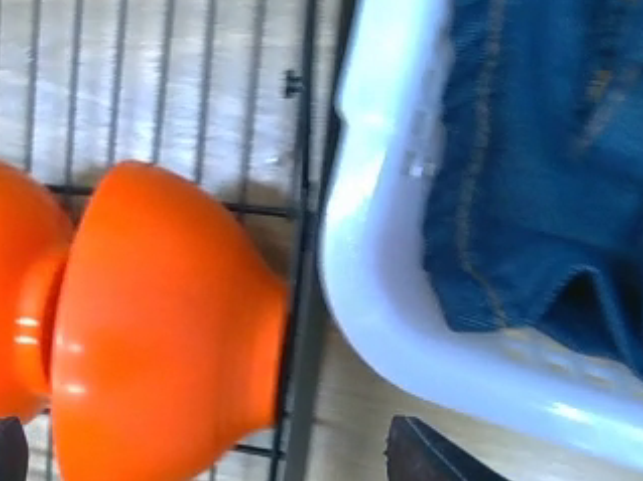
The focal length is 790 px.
Depth check: is the spot at (x=468, y=447) in front of the spot at (x=557, y=184) from the camera's point of view? Yes or no?

no

does the camera sit more than 50 centimeters from the spot at (x=406, y=109)
Yes or no?

no

ok so the spot at (x=635, y=99) and the spot at (x=331, y=75), which one is further away from the camera in this shot

spot at (x=331, y=75)

For this photo, is the spot at (x=339, y=429) or the spot at (x=446, y=314) closer to the camera?

spot at (x=446, y=314)

